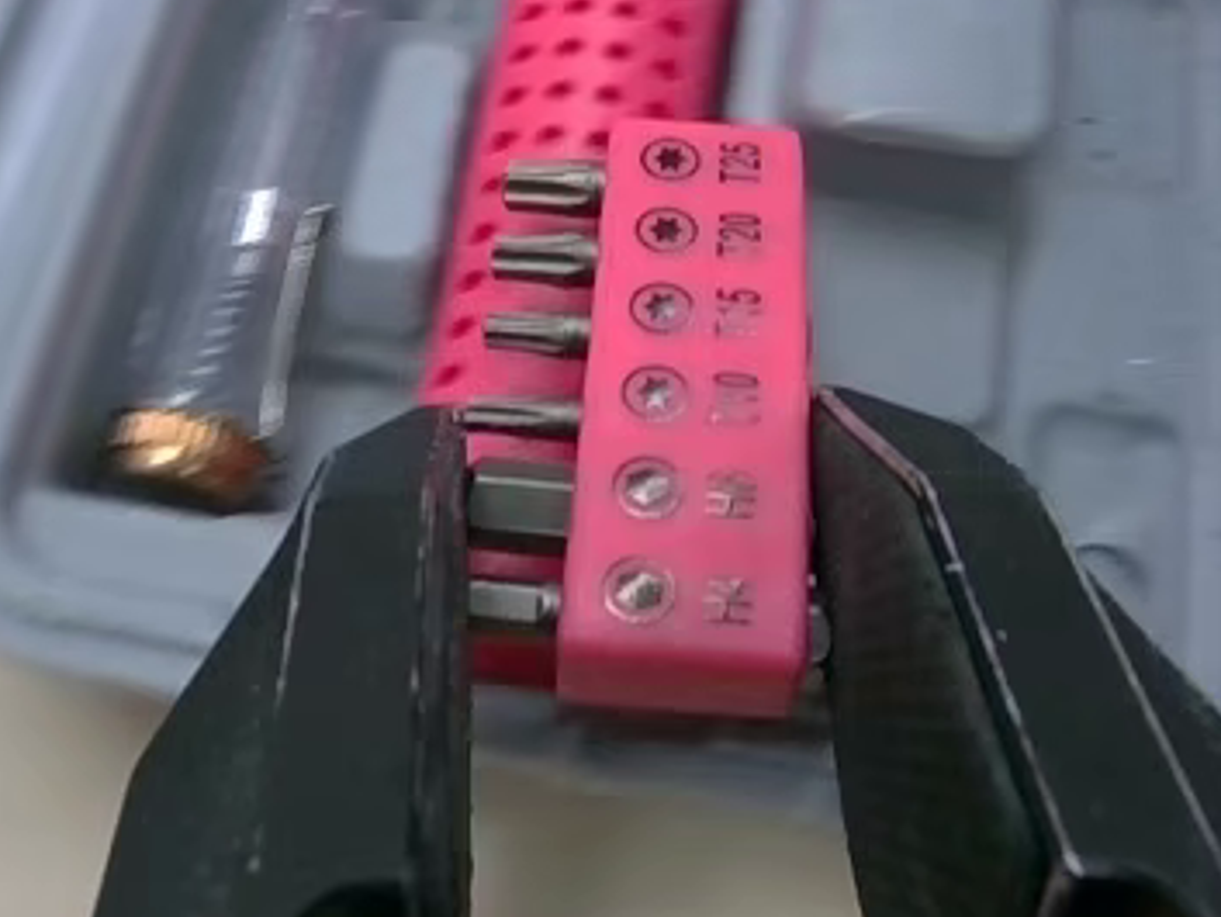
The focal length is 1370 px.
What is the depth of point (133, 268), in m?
0.125
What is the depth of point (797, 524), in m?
0.091
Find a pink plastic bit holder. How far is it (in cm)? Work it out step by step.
Pixel: (648, 358)
Opposite edges: (581, 414), (806, 423)
Span in the image = √((806 − 581)² + (423 − 414)²) = 225 px
Actual span ≈ 1.6 cm
Depth = focal length × actual span / span in the image = 1370 × 1.6 / 225 = 9.7 cm
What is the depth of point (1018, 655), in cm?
6.4
